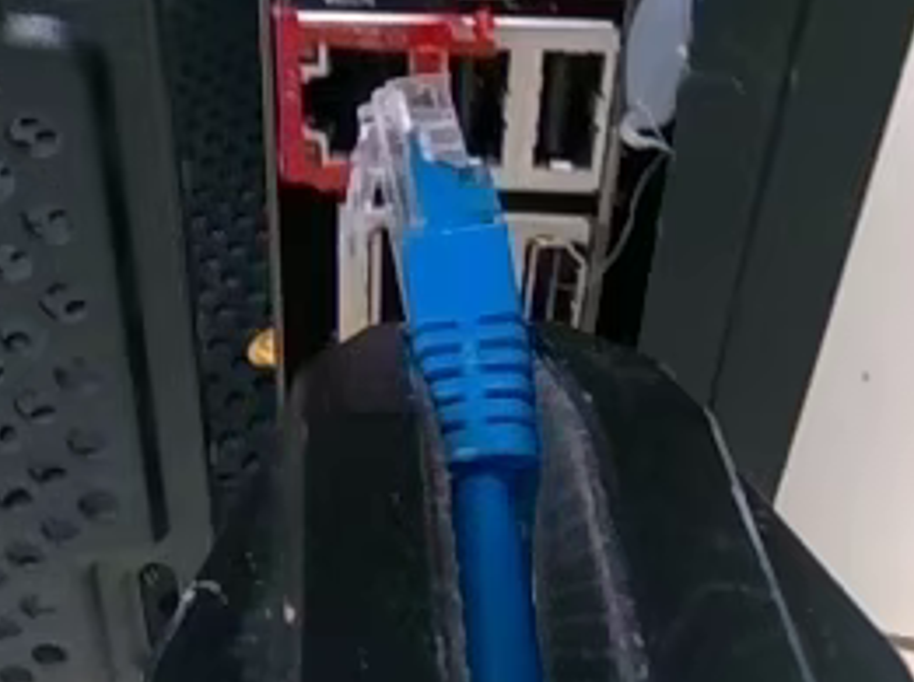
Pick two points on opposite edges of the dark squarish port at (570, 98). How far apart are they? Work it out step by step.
True size ~ 1.1 cm
Edges: (563, 165), (575, 53)
Size in the image = sqrt((575 - 563)**2 + (165 - 53)**2) = 113 px
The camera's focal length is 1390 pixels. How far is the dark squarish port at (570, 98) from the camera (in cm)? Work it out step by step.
Depth = focal length * true size / size in the image = 1390 * 1.1 / 113 = 13.5 cm
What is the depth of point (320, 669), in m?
0.062
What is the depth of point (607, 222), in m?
0.132
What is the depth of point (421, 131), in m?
0.117
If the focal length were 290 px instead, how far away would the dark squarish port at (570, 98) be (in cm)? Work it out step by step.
Depth = focal length * true size / size in the image = 290 * 1.1 / 113 = 2.8 cm
